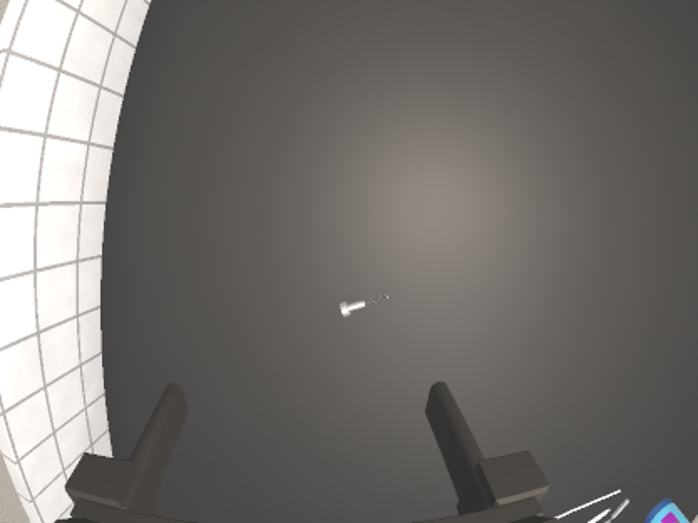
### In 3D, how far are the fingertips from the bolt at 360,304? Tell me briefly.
approx 0.166 m

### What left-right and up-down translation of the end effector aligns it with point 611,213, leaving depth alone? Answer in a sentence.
Move 0.284 m right and 0.058 m up to align with point 611,213.

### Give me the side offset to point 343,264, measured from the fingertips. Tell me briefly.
About 0.030 m right.

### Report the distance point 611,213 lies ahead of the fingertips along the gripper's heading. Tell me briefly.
0.148 m in the pointing direction.

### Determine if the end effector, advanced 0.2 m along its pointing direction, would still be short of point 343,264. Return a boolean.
False

